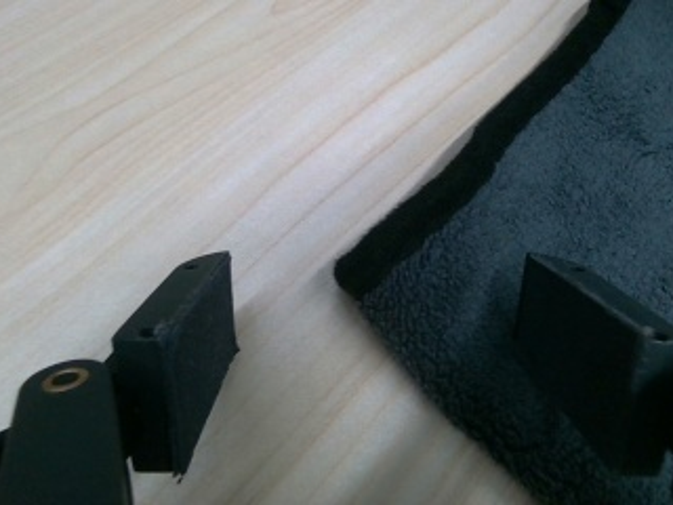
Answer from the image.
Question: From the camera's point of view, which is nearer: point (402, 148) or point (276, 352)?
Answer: Point (276, 352)

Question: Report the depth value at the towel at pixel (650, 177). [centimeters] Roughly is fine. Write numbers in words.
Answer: Eleven centimetres

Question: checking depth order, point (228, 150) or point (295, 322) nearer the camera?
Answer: Point (295, 322)

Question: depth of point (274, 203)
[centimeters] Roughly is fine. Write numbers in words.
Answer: Thirteen centimetres

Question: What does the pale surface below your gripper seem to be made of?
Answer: It seems to be made of wood, or something with a wood-grain finish.

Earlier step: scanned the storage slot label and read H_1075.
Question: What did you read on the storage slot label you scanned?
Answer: H_1075

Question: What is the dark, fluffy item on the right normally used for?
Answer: It is normally used for drying or wiping things.

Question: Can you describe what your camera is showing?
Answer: The two black jaws of my gripper are open above a pale wood-grain surface, with the corner of a dark blue-grey towel with a black edge lying on the right.

